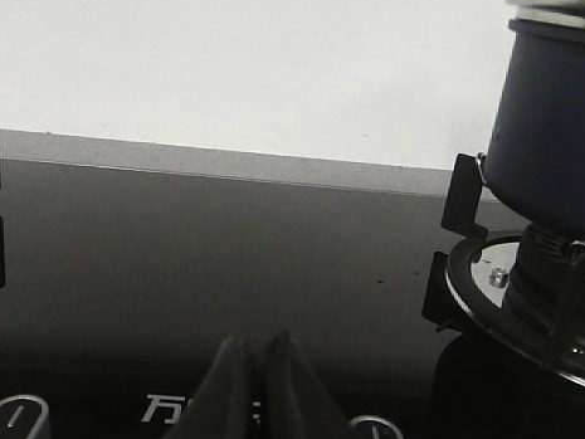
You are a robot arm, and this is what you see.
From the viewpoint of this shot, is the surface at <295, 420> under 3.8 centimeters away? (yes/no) No.
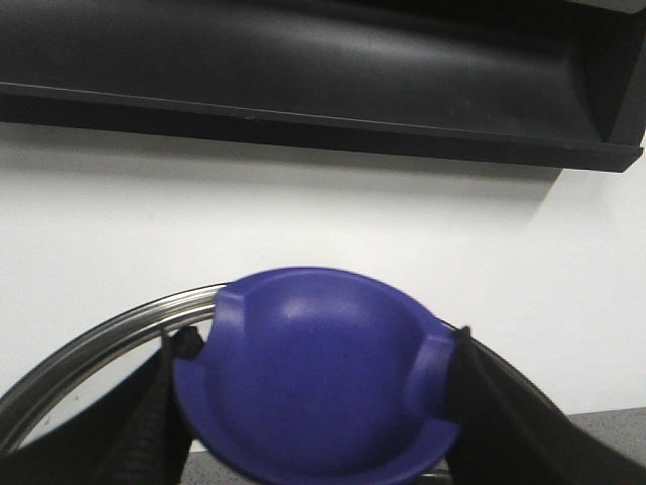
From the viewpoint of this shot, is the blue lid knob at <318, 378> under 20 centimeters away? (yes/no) Yes.
